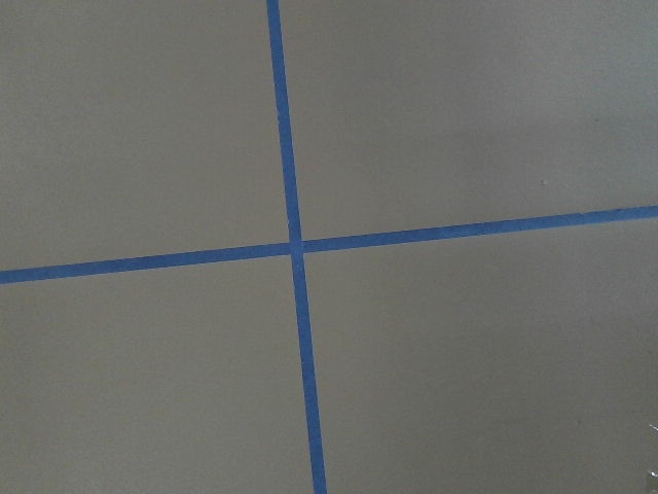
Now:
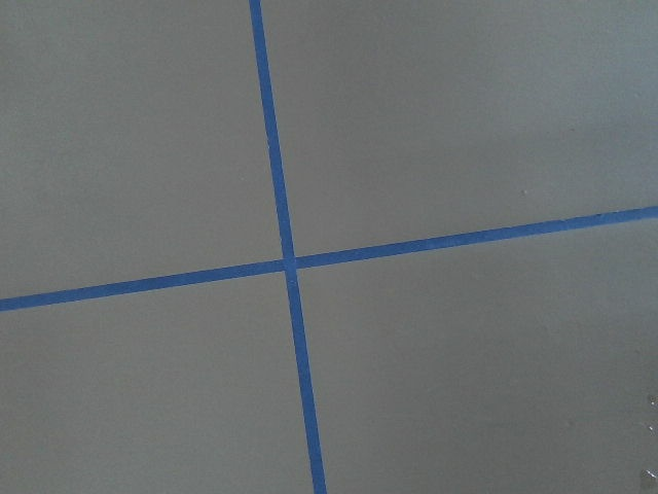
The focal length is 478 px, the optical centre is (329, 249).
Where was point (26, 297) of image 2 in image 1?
[13, 272]
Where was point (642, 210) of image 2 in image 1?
out of view
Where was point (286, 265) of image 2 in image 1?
[292, 248]
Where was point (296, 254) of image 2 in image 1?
[303, 238]
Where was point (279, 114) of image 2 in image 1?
[290, 88]
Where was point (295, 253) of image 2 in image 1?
[302, 236]
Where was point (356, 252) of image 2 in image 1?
[366, 238]
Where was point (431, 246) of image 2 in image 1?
[445, 235]
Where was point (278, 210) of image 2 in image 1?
[286, 190]
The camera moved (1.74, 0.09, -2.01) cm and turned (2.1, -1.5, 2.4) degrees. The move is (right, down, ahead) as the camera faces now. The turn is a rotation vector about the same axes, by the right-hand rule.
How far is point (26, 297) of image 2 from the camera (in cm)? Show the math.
Same point in image 1: (13, 272)
Lens distortion: small
Corrected for the turn = (13, 272) rotated by (-2.1, 1.5, -2.4) degrees = (31, 302)
Shift in x = 31 - 26 = 5 px, too small to triangulate
Estimated depth ~ 40.3 cm
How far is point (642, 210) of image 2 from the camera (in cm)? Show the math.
Same point in image 1: out of view, so can't triangulate
Estimated depth ~ 40.7 cm
